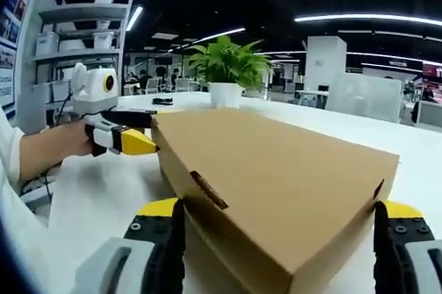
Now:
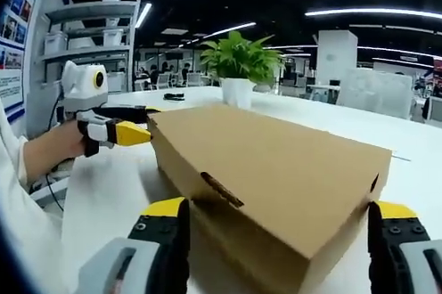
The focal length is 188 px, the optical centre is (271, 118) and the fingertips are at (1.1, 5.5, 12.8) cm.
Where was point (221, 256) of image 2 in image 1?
[213, 259]
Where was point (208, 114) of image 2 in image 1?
[205, 117]
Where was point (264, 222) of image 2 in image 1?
[249, 231]
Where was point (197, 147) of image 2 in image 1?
[192, 149]
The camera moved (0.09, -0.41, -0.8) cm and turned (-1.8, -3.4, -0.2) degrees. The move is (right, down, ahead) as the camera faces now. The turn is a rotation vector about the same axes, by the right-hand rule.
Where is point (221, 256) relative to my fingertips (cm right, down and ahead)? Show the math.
Same point in image 1: (213, 259)
Lens distortion: too large to triangulate
Estimated depth ≈ 13.3 cm
Right of the camera ≈ -4.6 cm
Down from the camera ≈ 12.7 cm
From the fingertips = (right, down, depth) - fingertips = (-4.6, 12.7, 13.3) - (1.1, 5.5, 12.8) = (-5.7, 7.2, 0.5) cm
If I closed now, would that point be between the fingertips? no
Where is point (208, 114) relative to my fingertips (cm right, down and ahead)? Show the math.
Same point in image 1: (205, 117)
Lens distortion: small
Corrected for the turn = (205, 117) rotated by (1.8, 3.4, 0.2) degrees = (217, 111)
Parallax in x = 217 - 208 = 9 px, too small to triangulate
Estimated depth ≈ 24.1 cm
Right of the camera ≈ -8.3 cm
Down from the camera ≈ -0.5 cm
From the fingertips = (right, down, depth) - fingertips = (-8.3, -0.5, 24.1) - (1.1, 5.5, 12.8) = (-9.4, -6.0, 11.3) cm
If I closed now, would that point be between the fingertips? no
